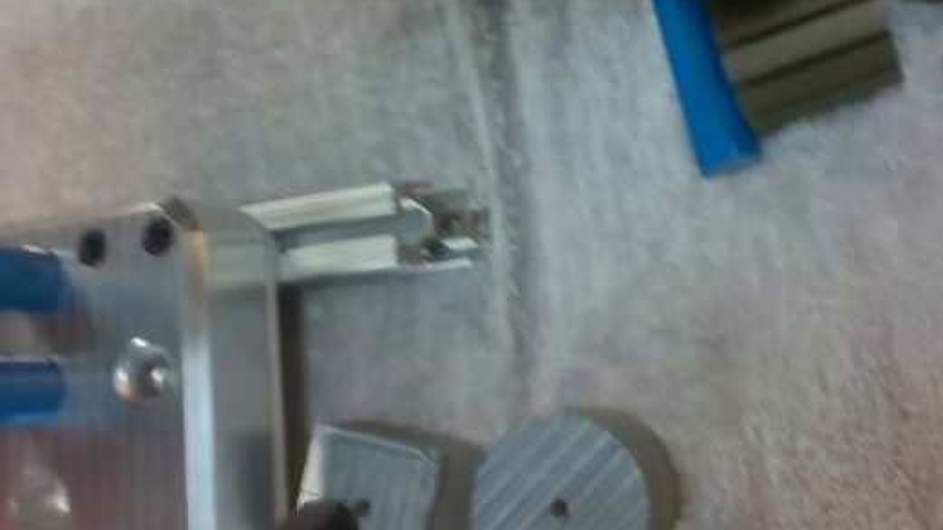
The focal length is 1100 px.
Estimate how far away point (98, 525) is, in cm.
29.4
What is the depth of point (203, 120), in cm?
36.9
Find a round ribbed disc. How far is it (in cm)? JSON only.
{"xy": [576, 503], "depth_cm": 28.2}
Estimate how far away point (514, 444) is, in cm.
28.9
